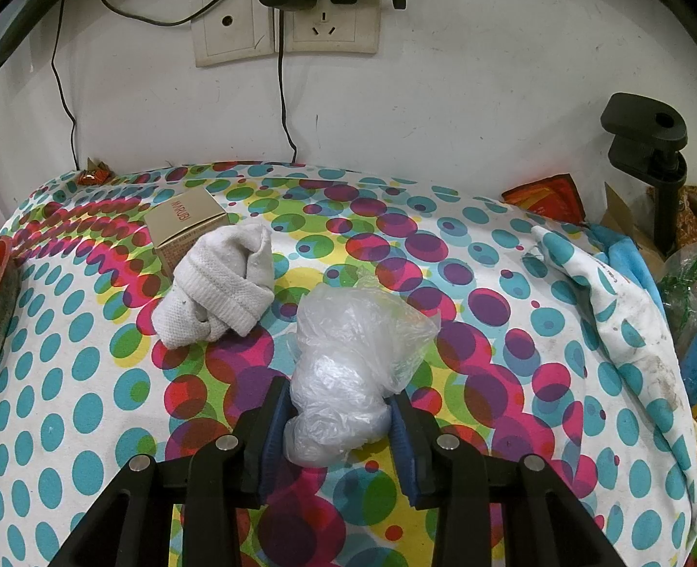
Length of the straight line joining the spot at pixel (x=561, y=216) and the spot at pixel (x=396, y=422)? (Unit: centimetres) Answer: 27.5
Of the spot at pixel (x=368, y=402) and the small tan box, which lies nearer to the camera? Answer: spot at pixel (x=368, y=402)
Does this frame include the grey-white rolled sock? Reply YES or NO. Answer: YES
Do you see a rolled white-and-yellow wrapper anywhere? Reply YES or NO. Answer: NO
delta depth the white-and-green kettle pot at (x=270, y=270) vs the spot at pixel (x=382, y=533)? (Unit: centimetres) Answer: no white-and-green kettle pot in view
